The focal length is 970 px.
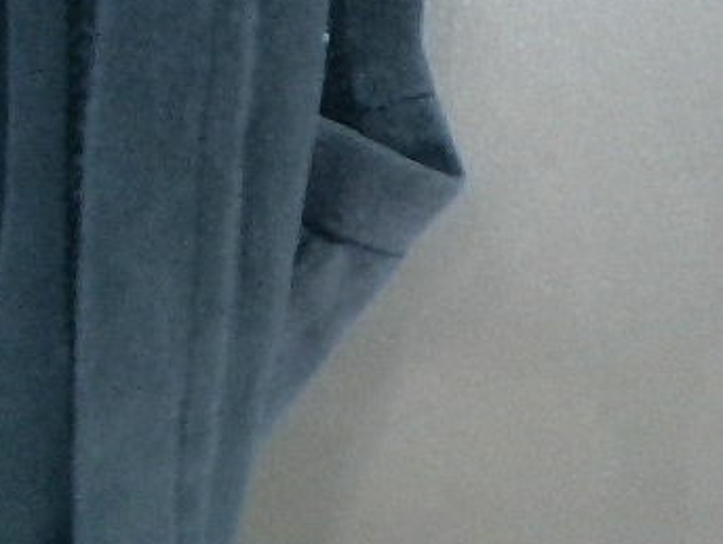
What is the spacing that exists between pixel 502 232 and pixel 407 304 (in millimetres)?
21

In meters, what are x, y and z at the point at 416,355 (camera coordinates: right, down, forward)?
(0.009, 0.014, 0.168)

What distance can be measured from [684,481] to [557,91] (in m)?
0.076

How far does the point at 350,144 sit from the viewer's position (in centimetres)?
15.2

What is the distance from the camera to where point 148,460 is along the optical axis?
147 mm

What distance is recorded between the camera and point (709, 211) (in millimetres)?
181

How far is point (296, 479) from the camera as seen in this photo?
16.3 centimetres

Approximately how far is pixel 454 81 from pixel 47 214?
71 millimetres

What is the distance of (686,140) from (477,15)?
0.047m

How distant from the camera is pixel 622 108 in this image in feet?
0.580

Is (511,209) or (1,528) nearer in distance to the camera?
(1,528)

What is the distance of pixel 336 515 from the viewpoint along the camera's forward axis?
0.165 m

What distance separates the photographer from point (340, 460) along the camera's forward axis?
16.5cm

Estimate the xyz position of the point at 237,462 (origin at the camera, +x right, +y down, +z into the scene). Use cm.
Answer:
(-1.9, 2.9, 15.3)

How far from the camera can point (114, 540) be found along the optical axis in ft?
0.477

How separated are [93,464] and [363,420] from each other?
4.4 centimetres

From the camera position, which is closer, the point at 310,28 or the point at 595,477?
the point at 310,28

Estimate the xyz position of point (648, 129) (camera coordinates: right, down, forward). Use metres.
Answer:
(0.053, -0.026, 0.178)

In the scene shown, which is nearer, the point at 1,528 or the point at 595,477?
the point at 1,528

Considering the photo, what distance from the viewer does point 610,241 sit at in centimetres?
17.6

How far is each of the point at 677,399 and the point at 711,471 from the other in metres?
0.015
